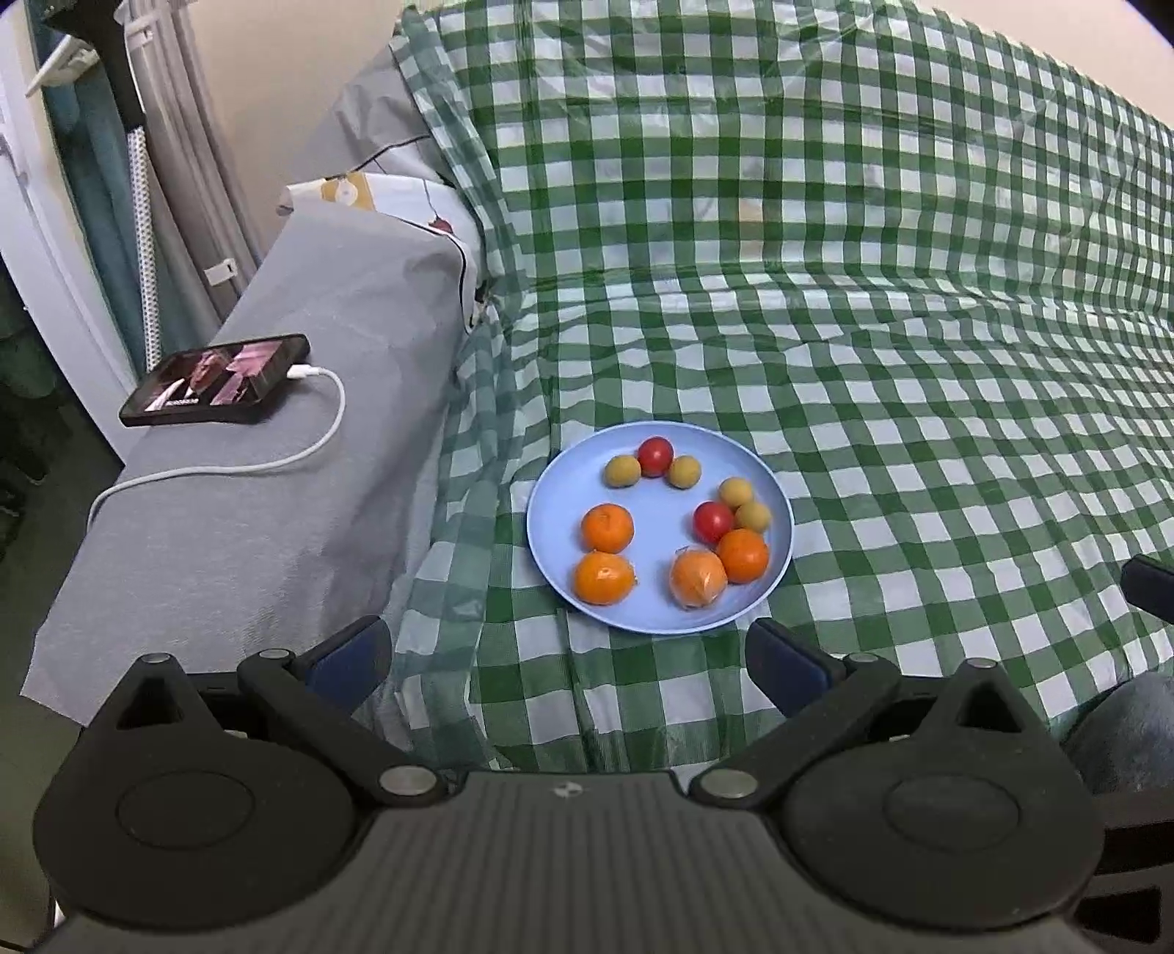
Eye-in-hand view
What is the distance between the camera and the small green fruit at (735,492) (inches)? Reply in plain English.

Seen from the camera, the small green fruit at (735,492) lies at a depth of 15.6 inches.

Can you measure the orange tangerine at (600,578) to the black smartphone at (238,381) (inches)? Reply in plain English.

The straight-line distance between the orange tangerine at (600,578) and the black smartphone at (238,381) is 10.5 inches.

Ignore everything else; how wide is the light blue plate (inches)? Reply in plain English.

The width across the light blue plate works out to 7.6 inches.

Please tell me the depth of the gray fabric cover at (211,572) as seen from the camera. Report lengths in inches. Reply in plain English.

The picture puts the gray fabric cover at (211,572) at a depth of 9.1 inches.

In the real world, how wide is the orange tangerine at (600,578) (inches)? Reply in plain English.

Edge to edge, the orange tangerine at (600,578) spans 1.6 inches.

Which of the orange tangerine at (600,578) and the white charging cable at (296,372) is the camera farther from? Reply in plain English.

Out of the orange tangerine at (600,578) and the white charging cable at (296,372), the one further from the camera is the orange tangerine.

